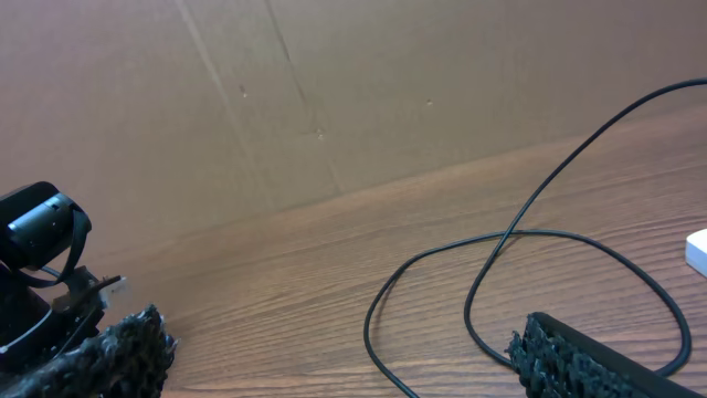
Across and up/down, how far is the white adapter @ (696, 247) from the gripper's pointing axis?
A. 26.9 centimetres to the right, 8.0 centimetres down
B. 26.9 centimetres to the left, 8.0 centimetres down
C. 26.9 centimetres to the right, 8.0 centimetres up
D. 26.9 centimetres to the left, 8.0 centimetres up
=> A.
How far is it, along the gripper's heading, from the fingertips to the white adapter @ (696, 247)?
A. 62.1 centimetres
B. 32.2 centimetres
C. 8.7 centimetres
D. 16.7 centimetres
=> D.
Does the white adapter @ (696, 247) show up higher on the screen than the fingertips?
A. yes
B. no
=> A.
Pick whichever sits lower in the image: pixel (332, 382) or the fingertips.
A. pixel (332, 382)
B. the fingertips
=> A.
